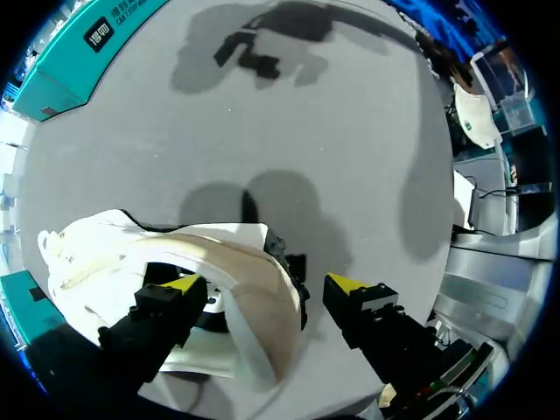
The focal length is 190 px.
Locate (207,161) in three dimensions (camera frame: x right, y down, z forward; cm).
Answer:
(-6.1, -4.4, 16.0)

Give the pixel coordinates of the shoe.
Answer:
(114, 254)

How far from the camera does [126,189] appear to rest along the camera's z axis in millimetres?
150

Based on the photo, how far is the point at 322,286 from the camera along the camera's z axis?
0.554 feet

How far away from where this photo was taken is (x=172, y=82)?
15.6cm

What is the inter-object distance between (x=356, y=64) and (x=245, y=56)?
0.15m

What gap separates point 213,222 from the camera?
0.525ft

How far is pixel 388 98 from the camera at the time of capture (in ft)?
0.60

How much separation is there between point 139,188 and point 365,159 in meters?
0.24

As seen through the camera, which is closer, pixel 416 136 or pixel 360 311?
pixel 360 311

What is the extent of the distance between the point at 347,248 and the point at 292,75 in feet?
0.65

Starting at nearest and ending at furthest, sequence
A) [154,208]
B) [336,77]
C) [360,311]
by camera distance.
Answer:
[360,311]
[154,208]
[336,77]

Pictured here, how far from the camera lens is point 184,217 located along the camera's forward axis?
0.16 meters

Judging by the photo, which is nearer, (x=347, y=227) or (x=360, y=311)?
(x=360, y=311)

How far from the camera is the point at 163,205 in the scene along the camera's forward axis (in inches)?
6.10

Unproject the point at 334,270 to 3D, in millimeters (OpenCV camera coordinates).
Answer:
(61, 61, 170)

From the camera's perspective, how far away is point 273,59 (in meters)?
0.17

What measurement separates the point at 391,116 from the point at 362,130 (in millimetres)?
62
